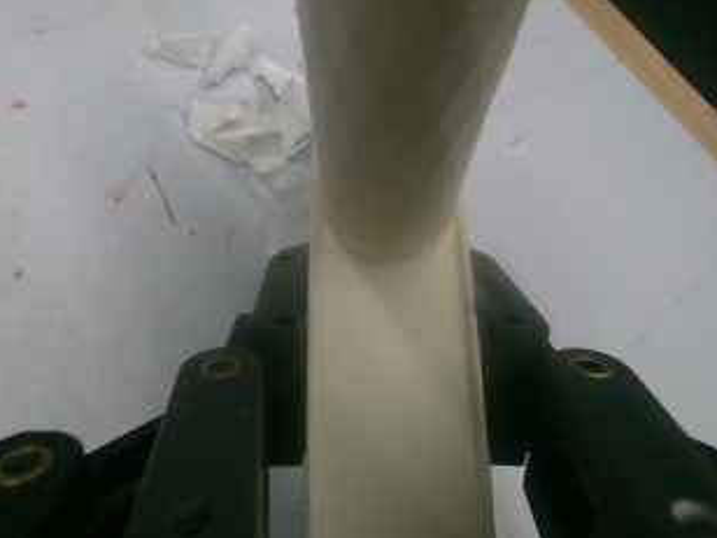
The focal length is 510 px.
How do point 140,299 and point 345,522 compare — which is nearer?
point 345,522

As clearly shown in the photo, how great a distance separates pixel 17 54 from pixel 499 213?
0.18 meters

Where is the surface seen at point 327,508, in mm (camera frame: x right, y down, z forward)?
(-4, 33, 69)

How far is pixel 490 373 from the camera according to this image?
8.1 centimetres

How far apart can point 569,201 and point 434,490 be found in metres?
0.19

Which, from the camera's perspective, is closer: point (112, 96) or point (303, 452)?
point (303, 452)

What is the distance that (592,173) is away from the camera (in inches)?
9.76

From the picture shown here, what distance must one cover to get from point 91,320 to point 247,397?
9.0 centimetres

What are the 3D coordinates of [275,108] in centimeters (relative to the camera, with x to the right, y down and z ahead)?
(-3.2, -6.1, 19.2)

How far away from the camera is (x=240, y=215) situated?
0.17m

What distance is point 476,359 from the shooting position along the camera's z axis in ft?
0.27

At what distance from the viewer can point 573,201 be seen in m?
0.23

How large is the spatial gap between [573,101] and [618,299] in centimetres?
11.7

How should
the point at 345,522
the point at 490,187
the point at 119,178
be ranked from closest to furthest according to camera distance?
the point at 345,522
the point at 119,178
the point at 490,187

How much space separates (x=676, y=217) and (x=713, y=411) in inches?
3.87

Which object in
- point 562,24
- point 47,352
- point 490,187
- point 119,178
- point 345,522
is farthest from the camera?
point 562,24

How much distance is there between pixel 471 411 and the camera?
0.250 feet

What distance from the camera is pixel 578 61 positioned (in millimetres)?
293

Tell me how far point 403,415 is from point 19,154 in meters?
0.14

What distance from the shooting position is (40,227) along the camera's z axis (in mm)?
140

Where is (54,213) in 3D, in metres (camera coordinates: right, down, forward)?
(-0.089, -0.016, 0.143)

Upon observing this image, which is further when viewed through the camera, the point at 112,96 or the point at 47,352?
the point at 112,96

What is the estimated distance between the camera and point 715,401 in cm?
20.7
